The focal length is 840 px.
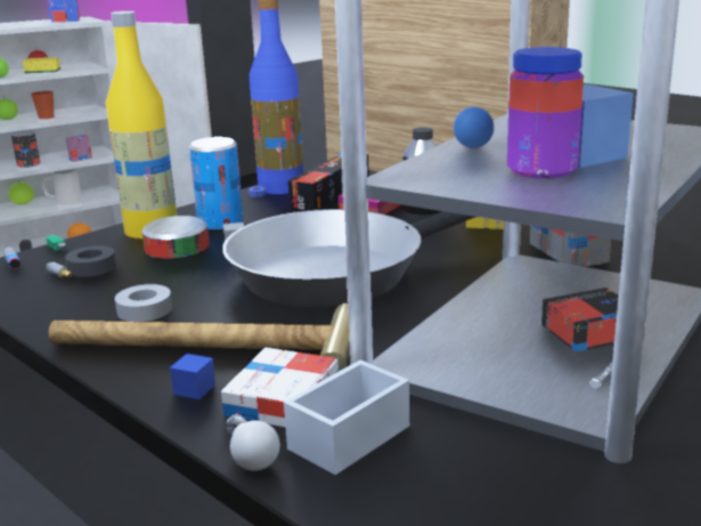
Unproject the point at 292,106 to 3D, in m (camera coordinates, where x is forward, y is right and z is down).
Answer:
(1.335, -0.091, -0.246)

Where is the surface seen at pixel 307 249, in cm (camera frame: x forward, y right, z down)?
(112.0, -5.7, -1.8)

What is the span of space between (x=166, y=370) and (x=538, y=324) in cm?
37.8

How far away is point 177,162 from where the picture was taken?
2.791 meters

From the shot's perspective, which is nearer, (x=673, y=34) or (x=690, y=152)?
(x=673, y=34)

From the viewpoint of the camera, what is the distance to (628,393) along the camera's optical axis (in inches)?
24.98

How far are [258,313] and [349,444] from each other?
31.4 centimetres

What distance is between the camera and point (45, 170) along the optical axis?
2791 millimetres

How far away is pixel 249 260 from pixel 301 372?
1.081ft

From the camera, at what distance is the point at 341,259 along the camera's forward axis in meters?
1.081

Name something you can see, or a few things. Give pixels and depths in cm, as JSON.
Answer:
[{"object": "bulb", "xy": [252, 443], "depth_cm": 65.1}, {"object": "box", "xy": [318, 185], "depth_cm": 128.6}, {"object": "bottle", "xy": [138, 135], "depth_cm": 114.4}, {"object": "cube", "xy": [193, 375], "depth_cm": 77.1}]

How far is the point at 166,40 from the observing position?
8.659ft

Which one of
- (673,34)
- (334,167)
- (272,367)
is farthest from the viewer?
(334,167)

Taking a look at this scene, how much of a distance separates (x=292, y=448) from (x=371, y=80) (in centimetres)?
192.9

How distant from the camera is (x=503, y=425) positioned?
716 millimetres

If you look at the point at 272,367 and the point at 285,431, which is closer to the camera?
the point at 285,431

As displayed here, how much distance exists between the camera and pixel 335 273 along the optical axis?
1.039m

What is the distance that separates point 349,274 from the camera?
29.54 inches
